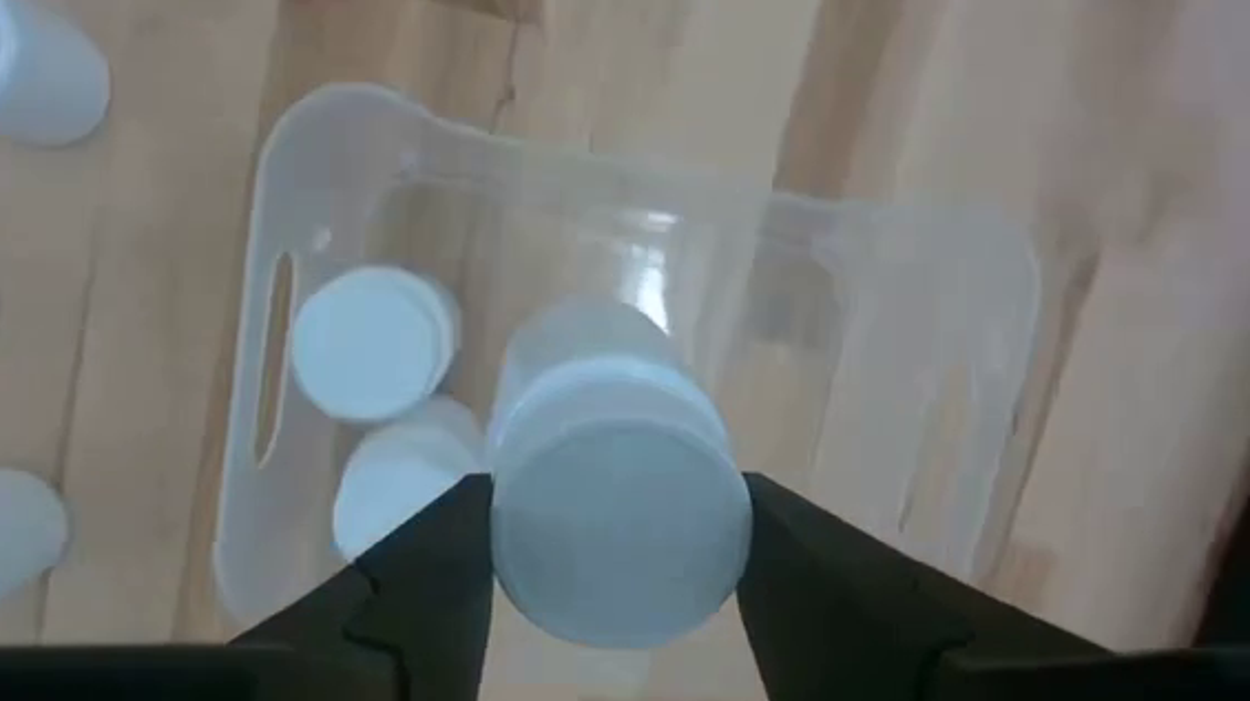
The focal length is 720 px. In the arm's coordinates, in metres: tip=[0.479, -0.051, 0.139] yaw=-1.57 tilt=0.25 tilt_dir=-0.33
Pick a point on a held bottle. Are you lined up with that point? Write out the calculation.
Held bottle: at (613, 507)
Spot straight below the gripper: (611, 503)
Offset right in the image ≈ -0.002 m
Offset up in the image ≈ 0.004 m
Image right, in the arm's axes = (cos(yaw), sin(yaw)) = (cos(-1.57), sin(-1.57)) = (0.001, -1.000)
Image up, in the arm's axes = (-sin(yaw), cos(yaw)) = (1.000, 0.001)
Move = offset right × image right + offset up × image up = -0.002 × (0.001, -1.000) + 0.004 × (1.000, 0.001) = (0.004, 0.002) m
Goal = tip + move = (0.479, -0.051) + (0.004, 0.002) = (0.483, -0.049) m
Length of the move = √(0.004² + 0.002²) = 0.004 m
Lined up (within 0.02 m)? 0.004 < 0.02, so yes
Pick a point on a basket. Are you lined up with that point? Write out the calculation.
Basket: at (985, 396)
Spot straight below the gripper: (611, 503)
Offset right in the image ≈ 0.172 m
Offset up in the image ≈ -0.006 m (measured in the arm's xy plane; from this camera angle, the point appears above the landing spot)
Image right, in the arm's axes = (cos(yaw), sin(yaw)) = (cos(-1.57), sin(-1.57)) = (0.001, -1.000)
Image up, in the arm's axes = (-sin(yaw), cos(yaw)) = (1.000, 0.001)
Move = offset right × image right + offset up × image up = 0.172 × (0.001, -1.000) + (-0.006) × (1.000, 0.001) = (-0.006, -0.172) m
Goal = tip + move = (0.479, -0.051) + (-0.006, -0.172) = (0.473, -0.223) m
Length of the move = √((-0.006)² + (-0.172)²) = 0.172 m
Lined up (within 0.02 m)? 0.172 ≥ 0.02, so no
